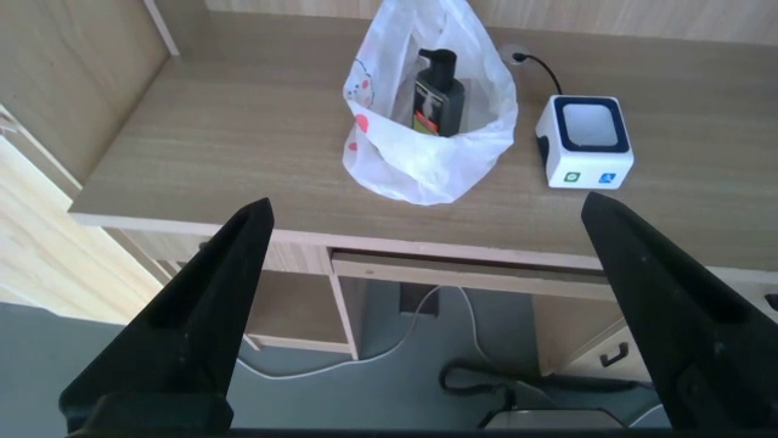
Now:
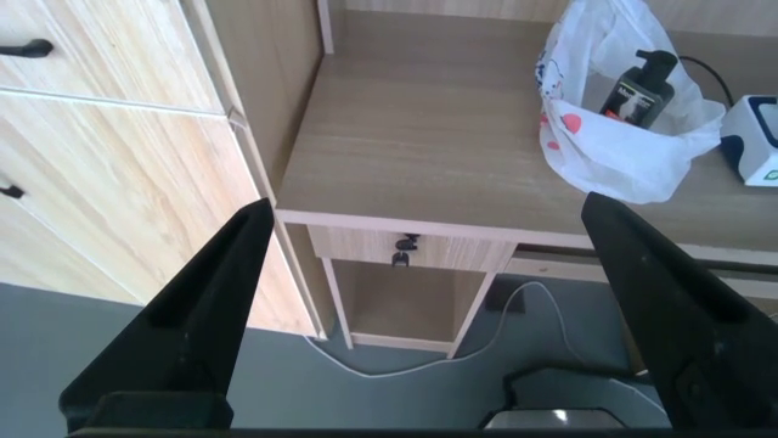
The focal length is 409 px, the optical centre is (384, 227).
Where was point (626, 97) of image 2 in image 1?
[423, 97]
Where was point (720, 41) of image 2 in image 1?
[578, 41]
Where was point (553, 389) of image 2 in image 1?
[456, 392]
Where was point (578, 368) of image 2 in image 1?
[484, 370]
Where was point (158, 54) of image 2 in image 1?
out of view
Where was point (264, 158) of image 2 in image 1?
[65, 161]
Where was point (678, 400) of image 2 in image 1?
on the gripper
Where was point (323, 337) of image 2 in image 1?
hidden
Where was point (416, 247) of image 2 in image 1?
hidden
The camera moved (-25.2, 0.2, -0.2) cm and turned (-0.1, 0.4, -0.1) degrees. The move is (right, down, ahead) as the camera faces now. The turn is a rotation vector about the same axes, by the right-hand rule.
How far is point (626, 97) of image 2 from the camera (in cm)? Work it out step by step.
Same point in image 1: (423, 97)
Lens distortion: small
With the camera's turn undone = (423, 97) rotated by (0.1, -0.4, 0.1) degrees = (420, 96)
Parallax in x = 420 − 626 = -206 px
Pixels from centre = 420 − 384 = 36 px
Depth = (focal length × move right − pixels from centre × move ahead) / parallax = (409 × (-25.2) − 36 × (-0.2)) / (-206) = (-10306.8 − (-7.2)) / (-206) = -10299.6 / (-206) = 50.0 cm
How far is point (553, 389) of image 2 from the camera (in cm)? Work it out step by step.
Same point in image 1: (456, 392)
Lens distortion: small
With the camera's turn undone = (456, 392) rotated by (0.1, -0.4, 0.1) degrees = (453, 391)
Parallax in x = 453 − 553 = -100 px
Pixels from centre = 453 − 384 = 69 px
Depth = (focal length × move right − pixels from centre × move ahead) / parallax = (409 × (-25.2) − 69 × (-0.2)) / (-100) = (-10306.8 − (-13.8)) / (-100) = -10293 / (-100) = 102.9 cm
